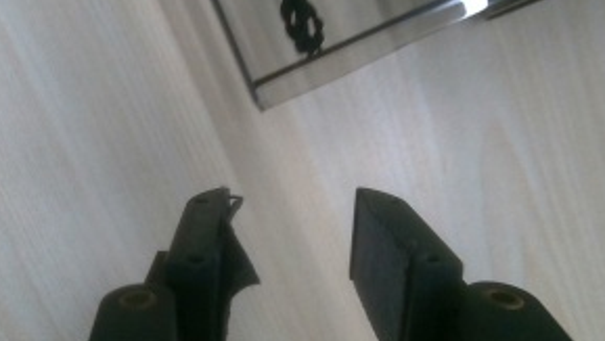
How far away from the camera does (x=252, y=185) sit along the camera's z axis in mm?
170

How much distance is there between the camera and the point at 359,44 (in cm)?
16.4

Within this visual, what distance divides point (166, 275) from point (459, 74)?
0.135m

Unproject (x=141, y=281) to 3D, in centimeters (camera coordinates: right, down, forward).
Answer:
(-6.3, 4.3, 17.0)

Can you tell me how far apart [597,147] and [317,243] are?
0.360 ft

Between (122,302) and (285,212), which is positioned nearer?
(122,302)

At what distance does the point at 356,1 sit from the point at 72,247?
13.7 cm

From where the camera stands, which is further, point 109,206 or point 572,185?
point 572,185

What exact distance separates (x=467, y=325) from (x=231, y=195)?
113mm

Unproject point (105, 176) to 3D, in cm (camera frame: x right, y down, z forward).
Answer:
(-7.3, 0.2, 16.1)

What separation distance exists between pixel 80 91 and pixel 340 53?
0.092 m

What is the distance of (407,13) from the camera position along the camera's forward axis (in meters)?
0.164

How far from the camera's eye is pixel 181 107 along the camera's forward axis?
160 millimetres

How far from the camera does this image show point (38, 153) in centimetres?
15.6

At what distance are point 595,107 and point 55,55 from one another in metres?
0.194

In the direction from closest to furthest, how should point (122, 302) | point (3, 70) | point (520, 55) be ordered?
point (122, 302), point (3, 70), point (520, 55)

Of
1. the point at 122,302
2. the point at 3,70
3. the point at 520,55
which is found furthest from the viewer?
the point at 520,55

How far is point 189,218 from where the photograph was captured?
9.0cm

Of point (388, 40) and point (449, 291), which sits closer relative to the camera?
point (449, 291)

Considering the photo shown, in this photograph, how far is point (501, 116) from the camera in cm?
17.5

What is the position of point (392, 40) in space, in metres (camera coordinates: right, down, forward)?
(0.031, -0.045, 0.165)

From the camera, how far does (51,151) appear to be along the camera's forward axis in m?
0.156

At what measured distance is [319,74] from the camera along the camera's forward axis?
16.5cm
